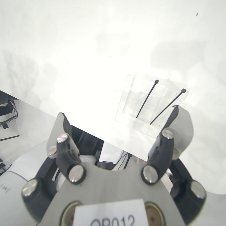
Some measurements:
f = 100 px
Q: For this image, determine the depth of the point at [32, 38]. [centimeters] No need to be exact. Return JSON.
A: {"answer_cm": 26}
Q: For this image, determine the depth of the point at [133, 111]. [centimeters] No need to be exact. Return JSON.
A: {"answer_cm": 21}
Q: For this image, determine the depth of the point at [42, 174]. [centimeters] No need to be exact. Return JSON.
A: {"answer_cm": 8}
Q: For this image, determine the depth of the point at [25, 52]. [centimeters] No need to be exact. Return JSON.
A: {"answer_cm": 29}
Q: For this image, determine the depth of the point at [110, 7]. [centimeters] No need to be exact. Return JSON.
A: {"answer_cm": 16}
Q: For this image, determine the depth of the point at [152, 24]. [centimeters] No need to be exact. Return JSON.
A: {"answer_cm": 14}
